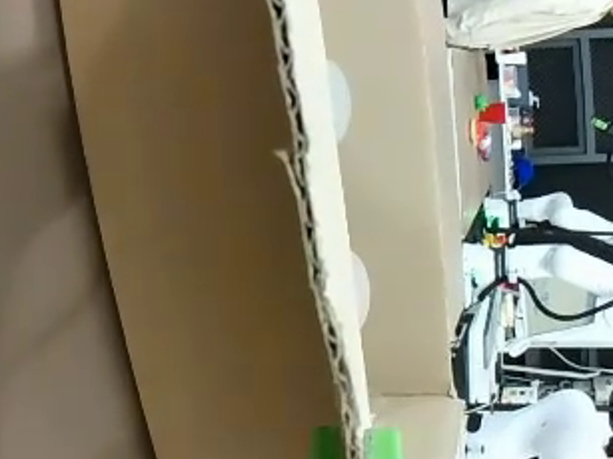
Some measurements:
(1) Is pixel column 254, row 50 nearer the camera than pixel column 542, row 168 is? Answer yes or no.
Solution: yes
(2) What's the distance to pixel column 168, row 292 from the camera position? Reply in plain English.
Solution: Its depth is about 0.264 m.
(3) Give me the range from the camera to pixel column 542, row 220. Reply in plain English.
Solution: About 3.159 m.
(4) Which is closer: pixel column 566, row 204, pixel column 168, row 124? Reply in plain English.
Solution: Going with pixel column 168, row 124.
(5) How far off is pixel column 414, row 290 from whoever took this picture? Reply in plain English.
Solution: That's 0.537 m.
